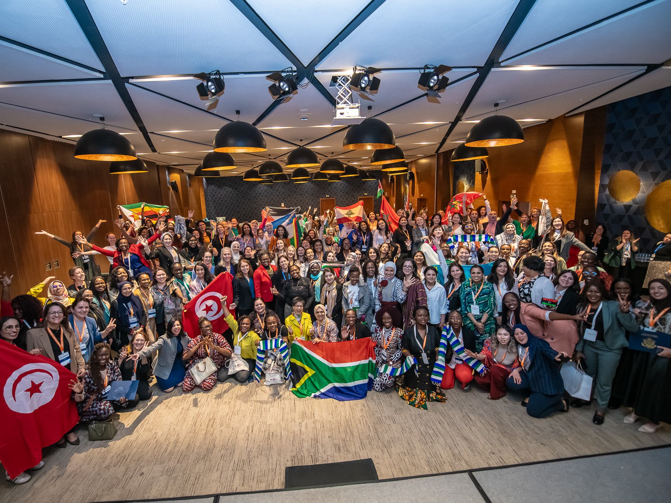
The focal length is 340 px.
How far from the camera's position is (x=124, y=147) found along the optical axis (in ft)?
13.5

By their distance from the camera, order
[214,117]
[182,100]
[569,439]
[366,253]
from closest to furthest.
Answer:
[569,439] < [182,100] < [214,117] < [366,253]

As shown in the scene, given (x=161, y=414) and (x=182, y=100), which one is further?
(x=182, y=100)

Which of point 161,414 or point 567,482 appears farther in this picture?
point 161,414

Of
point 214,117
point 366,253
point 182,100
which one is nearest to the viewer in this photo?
point 182,100

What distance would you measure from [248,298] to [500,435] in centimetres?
361

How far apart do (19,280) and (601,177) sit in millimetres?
12193

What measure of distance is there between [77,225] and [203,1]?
8585 mm

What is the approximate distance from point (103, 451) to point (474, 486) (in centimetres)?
353

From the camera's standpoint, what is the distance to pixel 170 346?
13.9 feet

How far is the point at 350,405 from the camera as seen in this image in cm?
404

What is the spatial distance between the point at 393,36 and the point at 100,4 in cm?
255

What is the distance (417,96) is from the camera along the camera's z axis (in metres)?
5.44

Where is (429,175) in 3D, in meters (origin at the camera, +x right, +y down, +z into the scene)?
(4.04, -3.30, 14.96)

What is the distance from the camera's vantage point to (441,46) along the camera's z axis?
3.66 meters

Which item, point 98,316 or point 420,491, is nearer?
point 420,491

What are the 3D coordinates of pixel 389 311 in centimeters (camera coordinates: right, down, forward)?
(70, 80, 455)

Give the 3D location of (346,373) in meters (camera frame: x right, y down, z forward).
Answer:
(0.12, 1.49, 4.17)

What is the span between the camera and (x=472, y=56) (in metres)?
3.96

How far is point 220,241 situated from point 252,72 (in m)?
4.15

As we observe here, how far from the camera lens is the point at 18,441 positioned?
292 cm

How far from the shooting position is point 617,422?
144 inches

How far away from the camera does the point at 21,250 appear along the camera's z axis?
6.80 metres
